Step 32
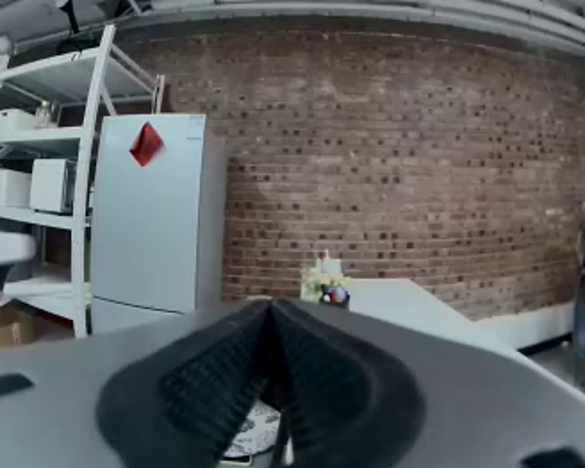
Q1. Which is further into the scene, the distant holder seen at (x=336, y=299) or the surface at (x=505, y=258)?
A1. surface at (x=505, y=258)

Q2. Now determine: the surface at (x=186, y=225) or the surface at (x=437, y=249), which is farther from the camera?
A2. surface at (x=437, y=249)

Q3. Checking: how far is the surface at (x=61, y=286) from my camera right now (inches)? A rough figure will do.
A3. 50

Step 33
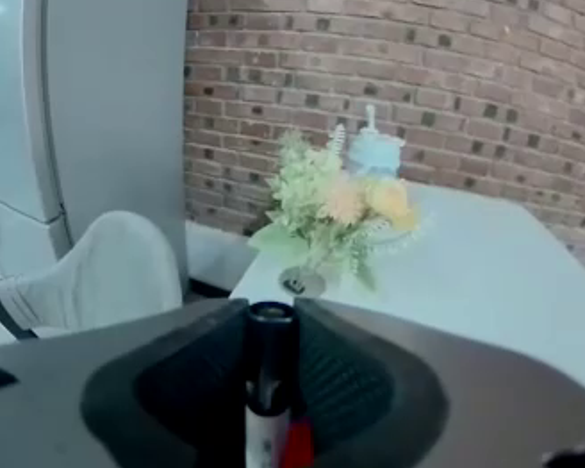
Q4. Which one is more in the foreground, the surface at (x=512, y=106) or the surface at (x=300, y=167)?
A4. surface at (x=300, y=167)

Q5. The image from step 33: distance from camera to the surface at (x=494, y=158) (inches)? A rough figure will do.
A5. 29

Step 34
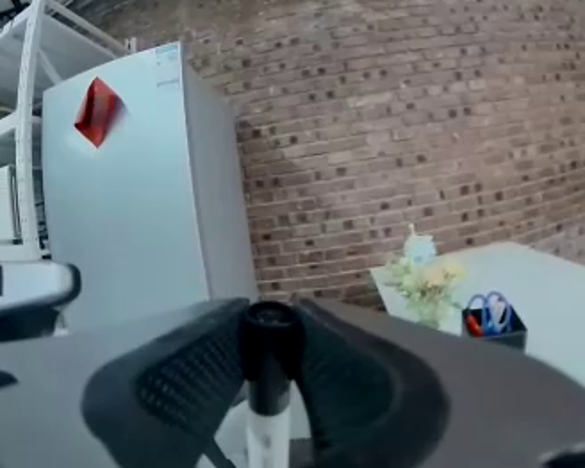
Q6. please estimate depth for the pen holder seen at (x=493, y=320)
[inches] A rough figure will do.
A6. 15

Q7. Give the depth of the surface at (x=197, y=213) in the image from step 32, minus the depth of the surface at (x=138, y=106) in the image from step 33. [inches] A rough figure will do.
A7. 19

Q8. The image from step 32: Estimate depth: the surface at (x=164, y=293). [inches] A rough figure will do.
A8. 43

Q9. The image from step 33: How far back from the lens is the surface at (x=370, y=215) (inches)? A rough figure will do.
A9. 11

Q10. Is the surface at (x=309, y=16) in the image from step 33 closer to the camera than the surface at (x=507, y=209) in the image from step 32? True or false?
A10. true

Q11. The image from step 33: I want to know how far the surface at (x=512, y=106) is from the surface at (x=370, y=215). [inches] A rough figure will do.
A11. 31

